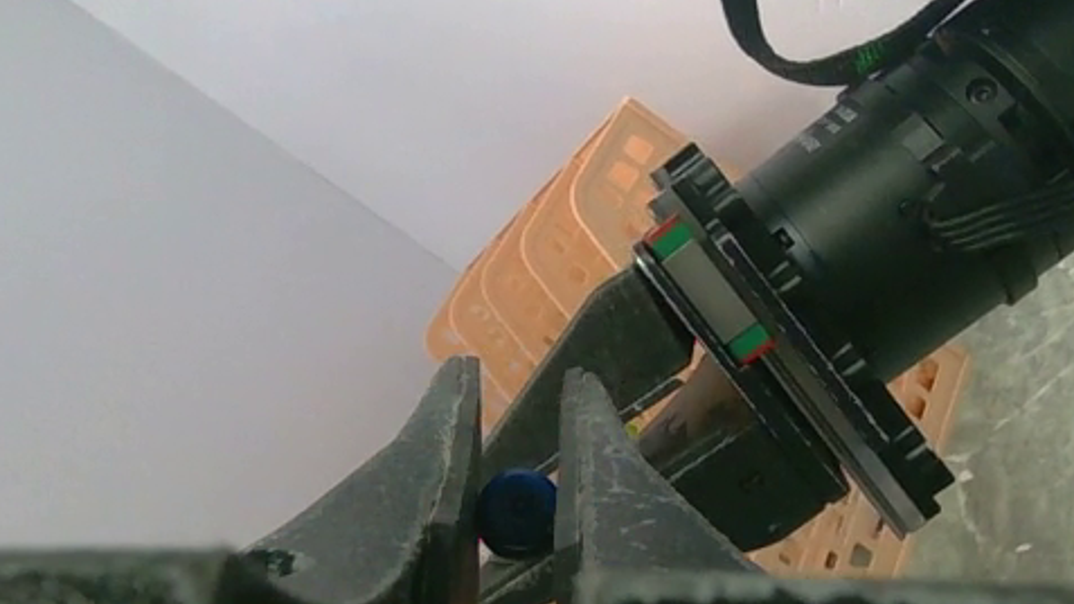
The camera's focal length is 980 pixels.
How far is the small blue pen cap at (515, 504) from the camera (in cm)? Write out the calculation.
Physical size: about 1.1 cm
Edges: (512, 559), (518, 469)
Apparent size = sqrt((518 - 512)^2 + (559 - 469)^2) = 90 px
Distance from the camera = focal length * physical size / apparent size = 980 * 1.1 / 90 = 12.0 cm
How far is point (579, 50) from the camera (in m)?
0.747
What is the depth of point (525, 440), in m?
0.182
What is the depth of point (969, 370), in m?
0.606
